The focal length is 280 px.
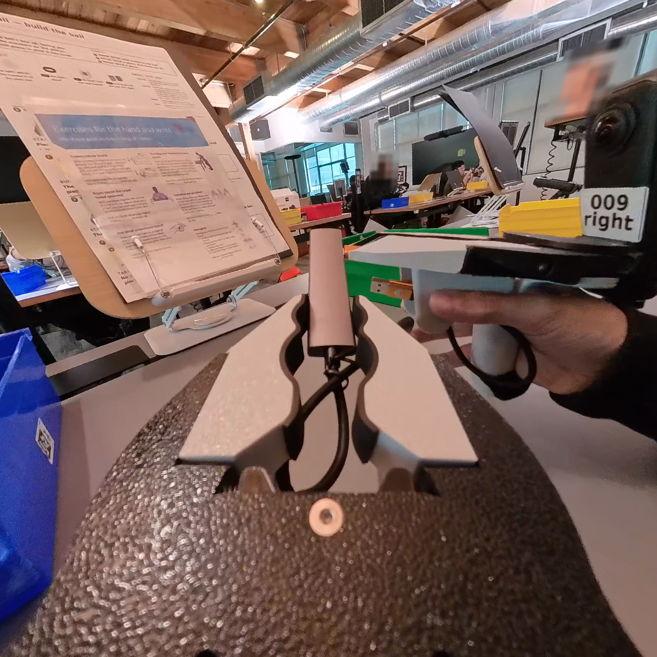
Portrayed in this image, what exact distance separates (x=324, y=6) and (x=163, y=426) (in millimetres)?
6082

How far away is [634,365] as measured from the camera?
154 mm

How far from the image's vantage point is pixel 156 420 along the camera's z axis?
7.2 cm

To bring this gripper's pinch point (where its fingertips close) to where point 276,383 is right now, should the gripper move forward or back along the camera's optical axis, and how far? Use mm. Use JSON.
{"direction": "back", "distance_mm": 69}

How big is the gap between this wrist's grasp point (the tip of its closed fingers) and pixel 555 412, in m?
0.23

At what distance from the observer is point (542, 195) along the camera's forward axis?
8.260 ft

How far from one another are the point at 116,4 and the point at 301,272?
3423 mm

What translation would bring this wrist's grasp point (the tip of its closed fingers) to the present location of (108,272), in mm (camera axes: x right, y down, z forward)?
(-280, -57, 198)

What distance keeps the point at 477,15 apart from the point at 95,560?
7.29 metres

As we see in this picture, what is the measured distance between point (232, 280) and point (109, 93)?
1.094ft

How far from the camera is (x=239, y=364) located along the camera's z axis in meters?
0.09

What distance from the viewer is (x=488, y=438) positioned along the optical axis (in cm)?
6.8

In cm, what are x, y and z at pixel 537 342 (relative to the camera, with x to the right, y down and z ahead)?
(12.6, 0.8, 16.7)

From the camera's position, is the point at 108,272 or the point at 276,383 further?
the point at 108,272

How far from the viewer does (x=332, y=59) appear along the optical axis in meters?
3.76

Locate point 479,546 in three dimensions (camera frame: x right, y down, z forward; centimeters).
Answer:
(2.5, 3.7, 4.7)

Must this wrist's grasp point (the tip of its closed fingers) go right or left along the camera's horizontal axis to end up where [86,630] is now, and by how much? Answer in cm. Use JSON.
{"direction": "left", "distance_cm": 3.4}

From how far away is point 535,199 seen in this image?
3.85m

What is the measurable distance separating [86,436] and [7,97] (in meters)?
0.43

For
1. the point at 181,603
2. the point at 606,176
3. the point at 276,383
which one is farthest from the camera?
the point at 606,176

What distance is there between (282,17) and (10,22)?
18.357 feet

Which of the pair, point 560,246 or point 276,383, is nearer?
point 276,383

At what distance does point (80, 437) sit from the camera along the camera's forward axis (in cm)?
29.3

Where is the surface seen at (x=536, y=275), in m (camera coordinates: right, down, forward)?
(0.107, -0.027, 0.142)

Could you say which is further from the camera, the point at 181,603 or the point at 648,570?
the point at 648,570

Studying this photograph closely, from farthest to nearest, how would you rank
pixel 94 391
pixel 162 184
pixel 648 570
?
pixel 162 184 > pixel 94 391 > pixel 648 570

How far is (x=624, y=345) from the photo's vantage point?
0.15 m
